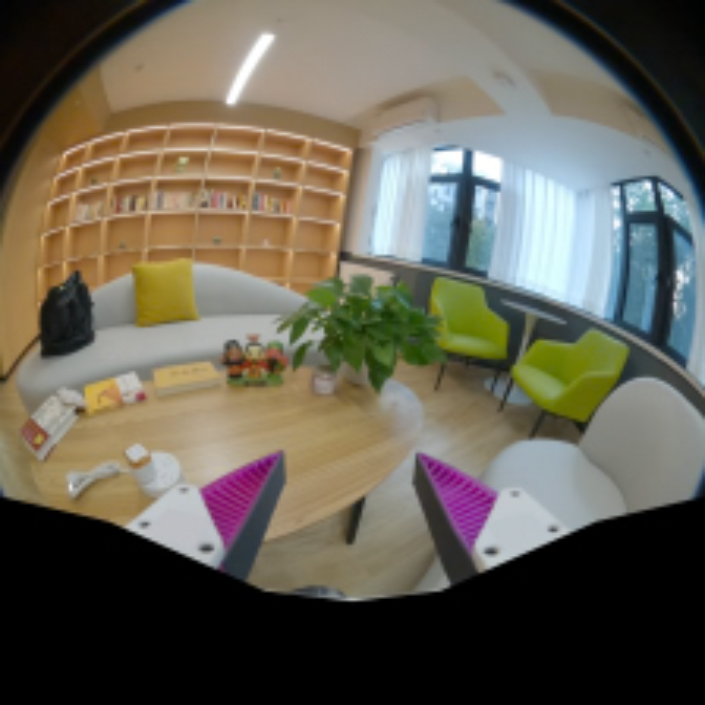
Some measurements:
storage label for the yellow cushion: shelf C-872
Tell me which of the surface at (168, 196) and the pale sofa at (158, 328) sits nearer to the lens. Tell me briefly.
The pale sofa at (158, 328), by the look of it.

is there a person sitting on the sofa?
no, nobody is sitting on the sofa.

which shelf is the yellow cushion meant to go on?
shelf C-872

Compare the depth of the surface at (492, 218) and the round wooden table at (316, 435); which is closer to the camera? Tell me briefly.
the round wooden table at (316, 435)

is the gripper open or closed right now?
the gripper is open, with its two fingers apart.

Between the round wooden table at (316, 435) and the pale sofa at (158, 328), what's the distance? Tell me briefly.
I'd say 3.7ft.

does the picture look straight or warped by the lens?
it looks warped, with a strong fisheye curve and dark edges.

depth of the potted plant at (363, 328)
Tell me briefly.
2.3ft.

